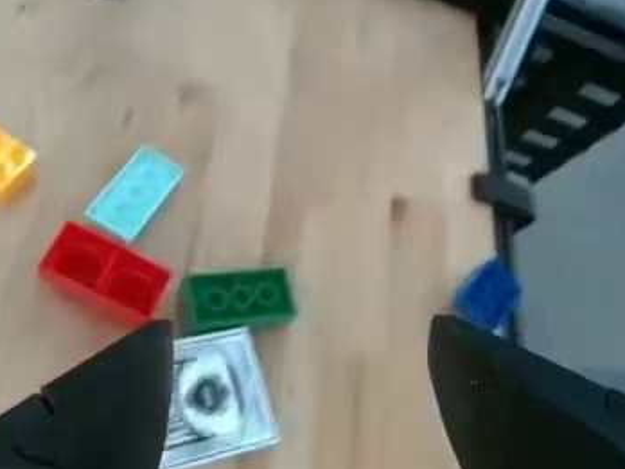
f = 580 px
shift to point the fingers at the white playing-card box at pixel (211, 405): Left 2.9 centimetres; down 13.3 centimetres
jaw tips to the white playing-card box at pixel (211, 405) forward along the gripper's pointing direction: 16.0 centimetres
